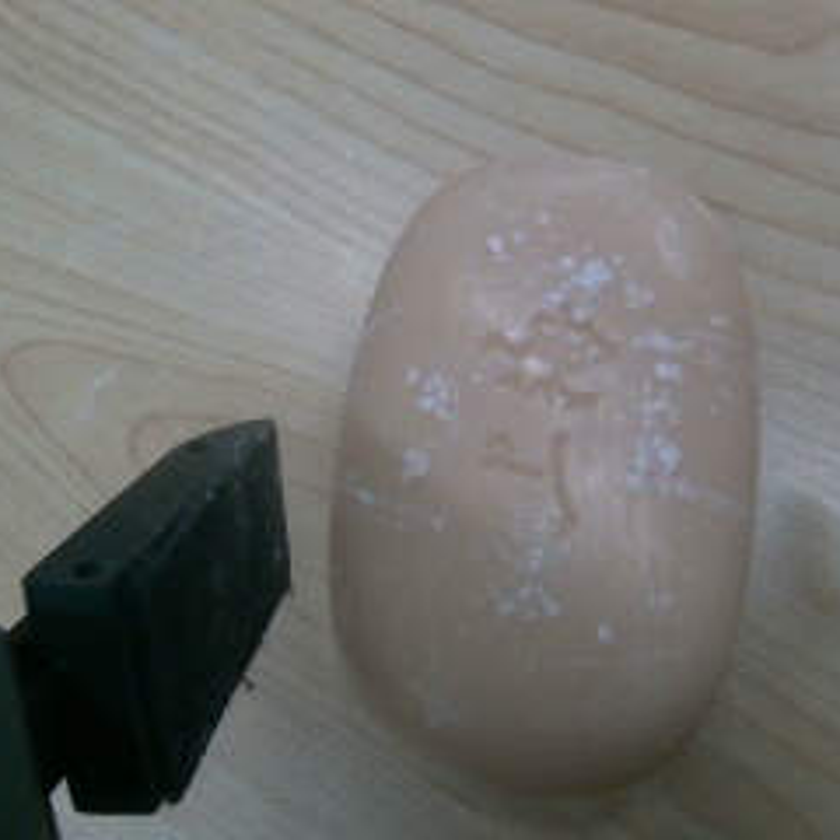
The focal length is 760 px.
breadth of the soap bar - 5.5 cm
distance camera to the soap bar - 9.4 cm
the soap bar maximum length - 8.5 cm
